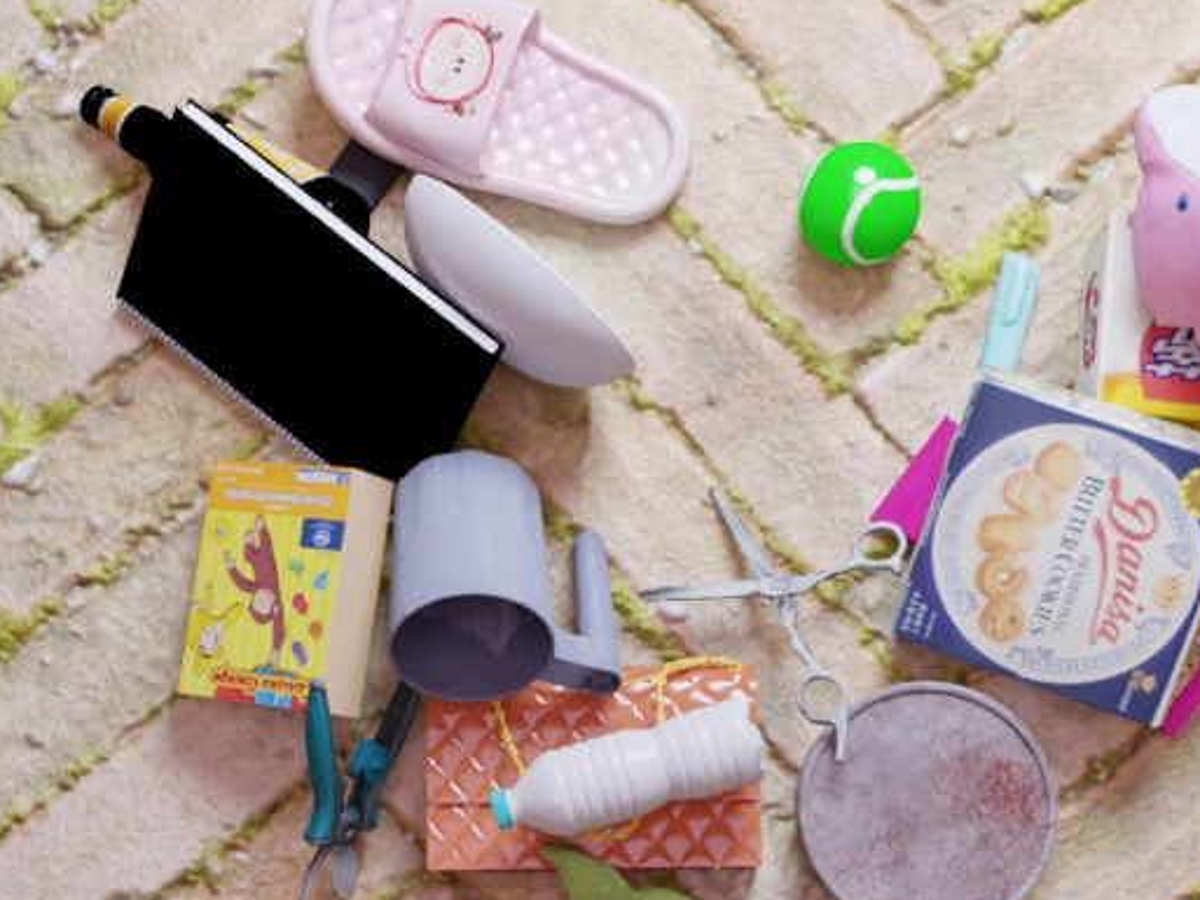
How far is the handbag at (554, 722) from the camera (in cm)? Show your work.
Edges: (425, 789), (760, 787)
Physical size across the line of sight ≈ 17.5 cm
Size in the image = sqrt((760 - 425)^2 + (789 - 787)^2) = 335 px
Focal length ≈ 2150 px
Depth = focal length * physical size / size in the image = 2150 * 17.5 / 335 = 112.3 cm
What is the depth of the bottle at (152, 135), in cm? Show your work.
Edges: (78, 106), (372, 201)
Physical size across the line of sight ≈ 16.7 cm
Size in the image = sqrt((372 - 78)^2 + (201 - 106)^2) = 309 px
Depth = focal length * physical size / size in the image = 2150 * 16.7 / 309 = 116.2 cm
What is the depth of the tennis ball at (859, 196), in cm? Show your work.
Edges: (859, 140), (859, 266)
Physical size across the line of sight ≈ 6.6 cm
Size in the image = 266 - 140 = 126 px
Depth = focal length * physical size / size in the image = 2150 * 6.6 / 126 = 112.6 cm
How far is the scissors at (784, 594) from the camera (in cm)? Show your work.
Edges: (709, 487), (909, 548)
Physical size across the line of sight ≈ 10.9 cm
Size in the image = sqrt((909 - 709)^2 + (548 - 487)^2) = 209 px
Depth = focal length * physical size / size in the image = 2150 * 10.9 / 209 = 112.1 cm
